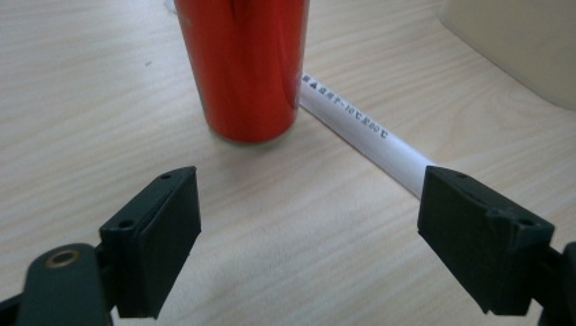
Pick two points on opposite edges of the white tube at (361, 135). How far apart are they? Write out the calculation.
Real size ≈ 1.9 cm
Endpoints: (353, 146), (374, 120)
Apparent size = √((374 - 353)² + (146 - 120)²) = 33 px
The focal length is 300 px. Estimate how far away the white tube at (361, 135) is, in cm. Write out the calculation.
Distance from the camera = focal length · real size / apparent size = 300 · 1.9 / 33 = 17.3 cm
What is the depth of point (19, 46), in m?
0.211
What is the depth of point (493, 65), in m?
0.224
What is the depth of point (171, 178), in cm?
8.6
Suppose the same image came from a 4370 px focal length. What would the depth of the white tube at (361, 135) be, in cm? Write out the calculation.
Distance from the camera = focal length · real size / apparent size = 4370 · 1.9 / 33 = 251.6 cm
